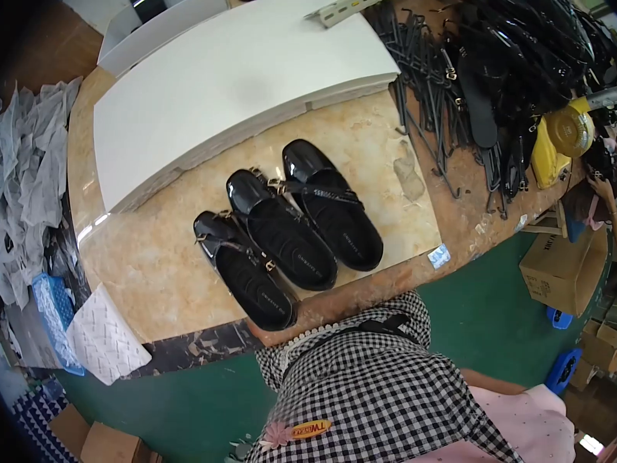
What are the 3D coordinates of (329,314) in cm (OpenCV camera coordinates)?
(3.6, 14.5, 39.6)

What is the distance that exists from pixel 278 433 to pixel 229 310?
0.857 feet

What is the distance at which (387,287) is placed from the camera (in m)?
0.391

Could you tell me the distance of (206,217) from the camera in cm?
35.4

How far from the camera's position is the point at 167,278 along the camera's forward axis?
1.280 ft

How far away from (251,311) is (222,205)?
18.0cm

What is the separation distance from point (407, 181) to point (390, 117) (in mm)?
120

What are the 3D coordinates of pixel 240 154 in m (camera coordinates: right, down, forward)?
(-0.115, -0.129, 0.371)

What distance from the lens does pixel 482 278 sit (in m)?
1.127

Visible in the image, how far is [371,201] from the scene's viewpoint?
0.378 metres

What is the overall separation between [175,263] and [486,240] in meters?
0.618

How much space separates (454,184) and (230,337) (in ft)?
1.716

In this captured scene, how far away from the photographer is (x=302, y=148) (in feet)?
1.151

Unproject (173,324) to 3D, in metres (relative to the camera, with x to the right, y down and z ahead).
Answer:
(-0.276, 0.183, 0.395)

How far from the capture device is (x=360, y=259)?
0.351 meters

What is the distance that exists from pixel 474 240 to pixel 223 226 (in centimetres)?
46.4

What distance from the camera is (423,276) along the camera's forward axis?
396mm

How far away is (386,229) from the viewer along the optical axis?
0.381 meters
